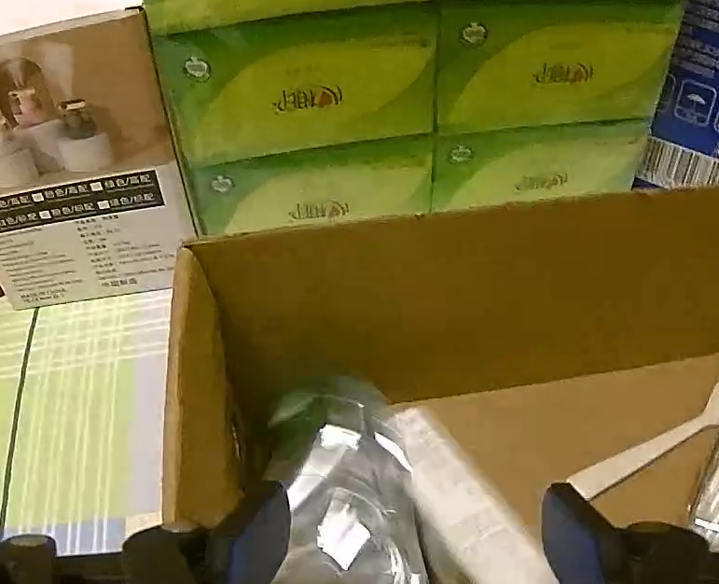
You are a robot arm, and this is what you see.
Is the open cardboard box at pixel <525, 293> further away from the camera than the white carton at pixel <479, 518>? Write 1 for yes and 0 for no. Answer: 1
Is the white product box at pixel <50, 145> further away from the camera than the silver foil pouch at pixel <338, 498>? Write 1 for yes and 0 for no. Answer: 1
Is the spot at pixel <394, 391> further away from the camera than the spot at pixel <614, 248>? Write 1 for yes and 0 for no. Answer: 1
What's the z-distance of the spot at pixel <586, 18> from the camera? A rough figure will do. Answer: About 319mm
